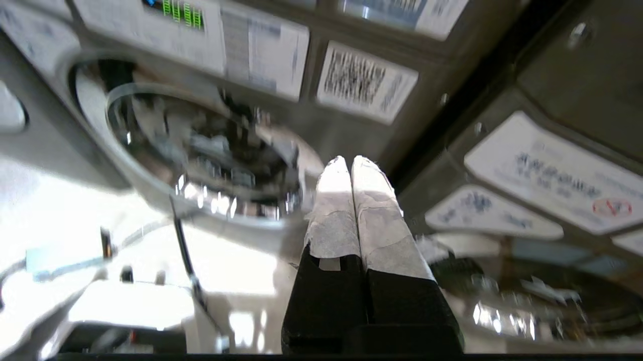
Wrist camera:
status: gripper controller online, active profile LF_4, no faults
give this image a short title gripper facing the washing machines
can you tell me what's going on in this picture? a gripper with pale-tipped fingers is pointed towards a row of grey front-loading washing machines with round, shiny doors and paper labels on them.
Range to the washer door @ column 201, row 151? 65.5 centimetres
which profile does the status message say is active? LF_4
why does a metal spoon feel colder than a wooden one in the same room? metal conducts heat away from your hand faster than wood does.
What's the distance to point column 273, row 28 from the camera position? 32.6 centimetres
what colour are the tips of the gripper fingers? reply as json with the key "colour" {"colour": "white"}
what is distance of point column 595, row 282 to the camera 51.9 centimetres
